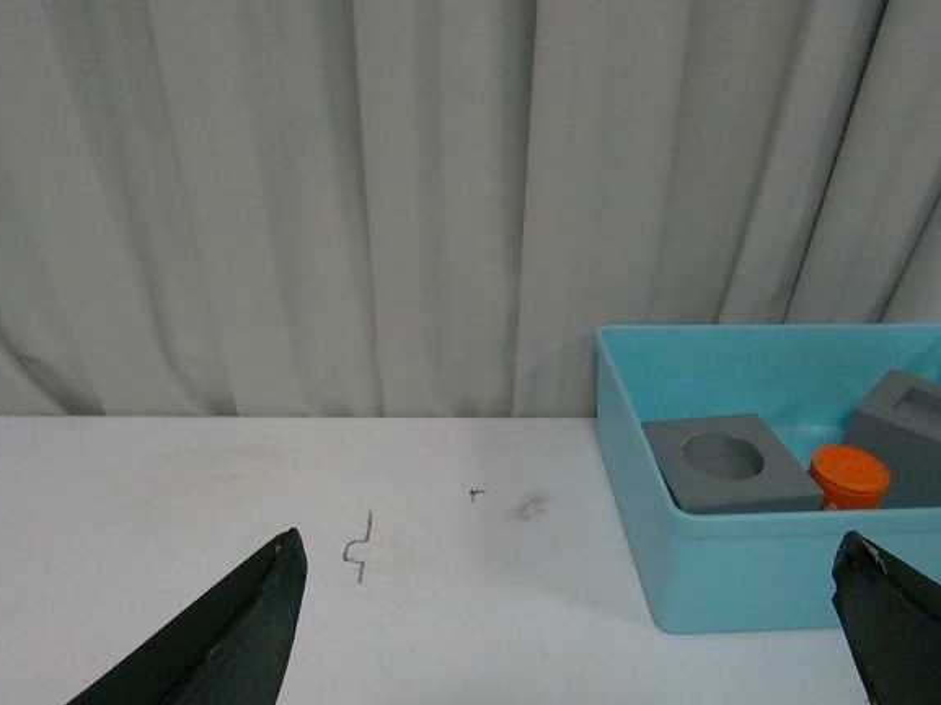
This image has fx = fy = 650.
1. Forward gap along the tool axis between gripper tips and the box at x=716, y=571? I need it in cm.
The box at x=716, y=571: 18.9 cm.
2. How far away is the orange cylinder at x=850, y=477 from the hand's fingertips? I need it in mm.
I'd put it at 366 mm.
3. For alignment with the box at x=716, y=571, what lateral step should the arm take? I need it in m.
0.114 m to the right to line up with the box at x=716, y=571.
